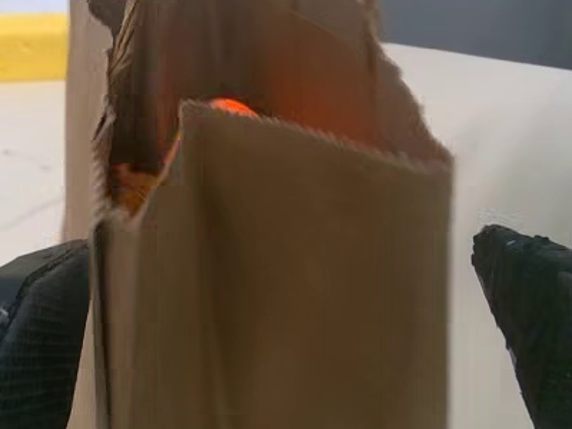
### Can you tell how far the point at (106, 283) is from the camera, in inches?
From the viewpoint of this photo, the point at (106, 283) is 3.5 inches away.

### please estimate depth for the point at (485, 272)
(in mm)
The point at (485, 272) is at a depth of 103 millimetres.

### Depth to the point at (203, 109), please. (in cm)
The camera sees the point at (203, 109) at a depth of 11.8 centimetres.

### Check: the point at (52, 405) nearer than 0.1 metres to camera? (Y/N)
Y

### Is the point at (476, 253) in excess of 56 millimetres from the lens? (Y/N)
Y

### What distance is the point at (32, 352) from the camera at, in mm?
The camera sees the point at (32, 352) at a depth of 69 millimetres.

